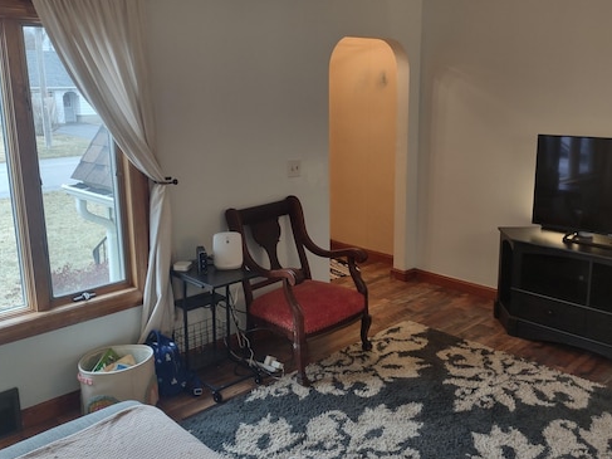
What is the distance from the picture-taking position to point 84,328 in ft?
9.95

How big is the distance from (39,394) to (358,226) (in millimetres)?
3459

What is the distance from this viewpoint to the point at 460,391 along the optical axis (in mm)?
3064

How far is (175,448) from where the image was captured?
6.11 ft

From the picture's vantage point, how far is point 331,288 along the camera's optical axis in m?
3.59

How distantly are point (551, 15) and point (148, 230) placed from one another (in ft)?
10.0

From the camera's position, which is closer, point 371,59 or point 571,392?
point 571,392

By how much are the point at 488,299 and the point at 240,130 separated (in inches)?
95.6

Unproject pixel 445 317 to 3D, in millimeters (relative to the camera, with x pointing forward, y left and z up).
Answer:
(4162, -1054, -662)

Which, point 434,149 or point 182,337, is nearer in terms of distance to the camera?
point 182,337

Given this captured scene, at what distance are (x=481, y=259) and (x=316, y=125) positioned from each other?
70.0 inches

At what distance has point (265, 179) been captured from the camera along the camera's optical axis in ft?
12.2

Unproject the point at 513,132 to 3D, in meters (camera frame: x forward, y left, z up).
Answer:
(4.12, -1.57, 0.73)

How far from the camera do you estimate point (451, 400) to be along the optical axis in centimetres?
298

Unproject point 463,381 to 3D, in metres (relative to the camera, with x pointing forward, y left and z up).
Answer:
(3.17, -0.90, -0.87)

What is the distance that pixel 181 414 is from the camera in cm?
298

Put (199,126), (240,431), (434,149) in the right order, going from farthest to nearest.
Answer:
(434,149), (199,126), (240,431)

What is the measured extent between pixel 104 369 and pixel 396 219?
9.32ft

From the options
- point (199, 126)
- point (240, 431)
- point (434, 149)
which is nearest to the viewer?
point (240, 431)

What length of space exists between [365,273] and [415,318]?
1.10m

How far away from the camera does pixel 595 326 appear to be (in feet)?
11.1

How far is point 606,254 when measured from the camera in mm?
3295

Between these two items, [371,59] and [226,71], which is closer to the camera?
[226,71]
